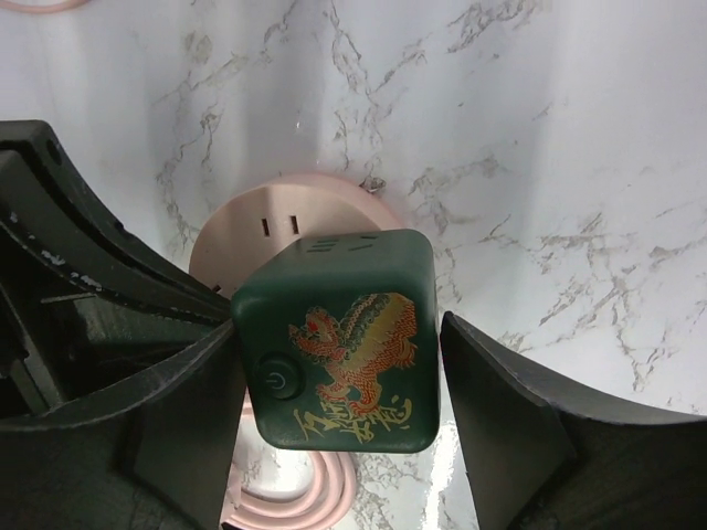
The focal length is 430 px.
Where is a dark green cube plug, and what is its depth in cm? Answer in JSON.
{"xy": [335, 319], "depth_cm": 11.5}
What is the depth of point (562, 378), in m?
0.09
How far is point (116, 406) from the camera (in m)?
0.07
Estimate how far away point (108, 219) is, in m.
0.14
